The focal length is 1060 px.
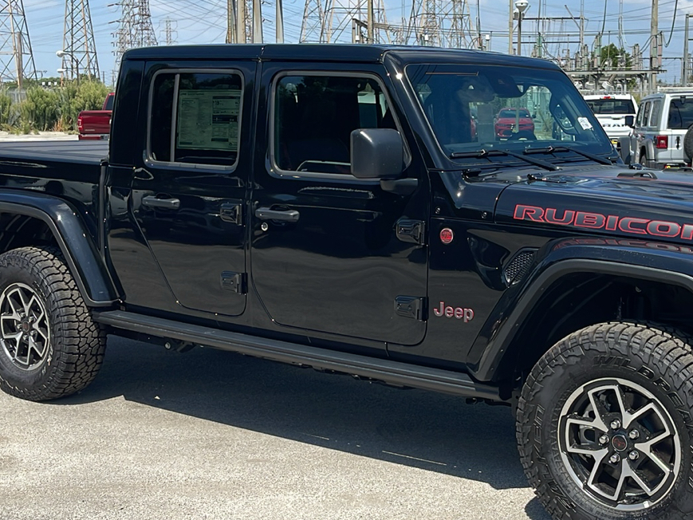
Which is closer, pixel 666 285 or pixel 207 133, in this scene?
pixel 666 285

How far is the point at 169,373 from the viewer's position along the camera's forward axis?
23.2ft

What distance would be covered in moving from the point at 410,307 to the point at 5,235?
10.2ft

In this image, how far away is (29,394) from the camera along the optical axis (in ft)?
20.7

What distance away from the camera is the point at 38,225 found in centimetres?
667

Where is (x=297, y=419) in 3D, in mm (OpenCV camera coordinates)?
(-266, 887, 5952)

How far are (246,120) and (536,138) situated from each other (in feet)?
4.69

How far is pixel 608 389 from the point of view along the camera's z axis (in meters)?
4.06

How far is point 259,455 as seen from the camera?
536cm

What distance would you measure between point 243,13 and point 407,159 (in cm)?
3056

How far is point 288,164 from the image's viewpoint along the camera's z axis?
518cm

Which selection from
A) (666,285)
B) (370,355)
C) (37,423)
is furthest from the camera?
(37,423)

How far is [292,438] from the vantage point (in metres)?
5.63

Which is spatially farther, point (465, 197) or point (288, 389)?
point (288, 389)

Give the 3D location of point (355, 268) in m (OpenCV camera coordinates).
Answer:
(0.04, 0.04, 4.88)

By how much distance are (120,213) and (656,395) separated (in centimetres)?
317

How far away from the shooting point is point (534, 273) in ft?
13.8

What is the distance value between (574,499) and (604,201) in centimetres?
118

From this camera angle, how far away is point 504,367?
174 inches

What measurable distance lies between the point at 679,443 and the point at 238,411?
9.65 ft

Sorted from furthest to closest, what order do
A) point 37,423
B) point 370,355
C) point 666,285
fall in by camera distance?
point 37,423, point 370,355, point 666,285

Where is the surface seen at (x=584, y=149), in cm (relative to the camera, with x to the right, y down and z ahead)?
(121, -56, 533)

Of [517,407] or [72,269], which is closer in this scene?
[517,407]
